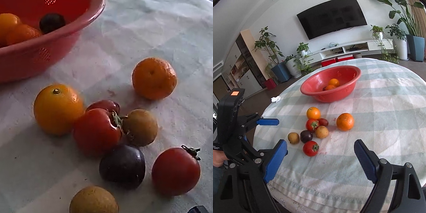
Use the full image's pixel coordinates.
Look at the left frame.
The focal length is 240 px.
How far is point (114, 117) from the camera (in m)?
0.160
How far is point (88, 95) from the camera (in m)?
0.209
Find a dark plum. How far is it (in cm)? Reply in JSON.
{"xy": [121, 166], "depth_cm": 14.6}
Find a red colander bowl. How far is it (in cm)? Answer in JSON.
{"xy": [18, 62], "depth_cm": 17.9}
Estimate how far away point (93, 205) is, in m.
0.131
